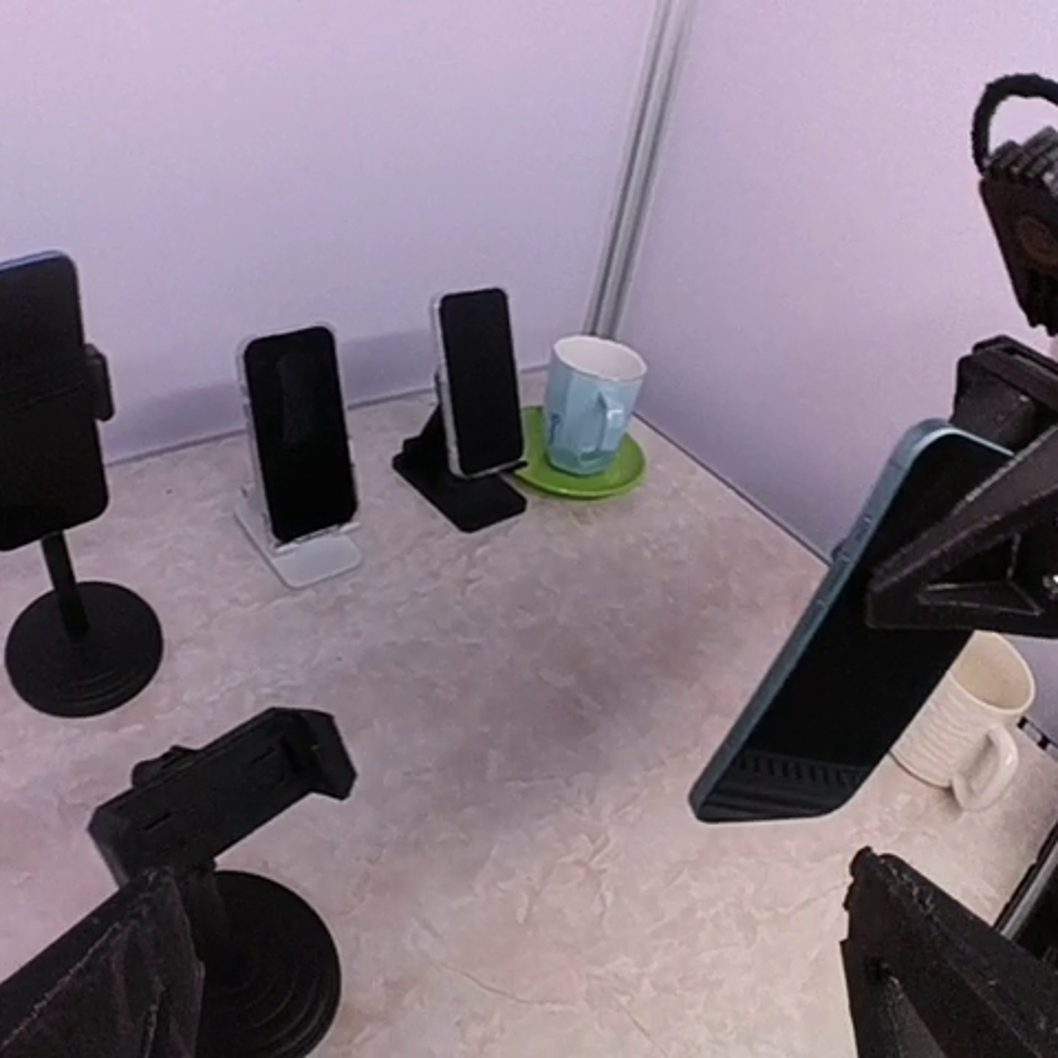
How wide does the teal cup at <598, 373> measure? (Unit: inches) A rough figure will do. Around 3 inches.
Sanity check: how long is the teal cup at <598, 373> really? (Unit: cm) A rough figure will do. Around 12 centimeters.
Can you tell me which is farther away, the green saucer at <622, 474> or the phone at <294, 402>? The green saucer.
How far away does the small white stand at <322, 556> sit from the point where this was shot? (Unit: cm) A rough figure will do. Around 58 centimeters.
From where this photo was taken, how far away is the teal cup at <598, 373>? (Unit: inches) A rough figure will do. Around 25 inches.
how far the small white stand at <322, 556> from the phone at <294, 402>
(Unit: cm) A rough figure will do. Around 12 centimeters.
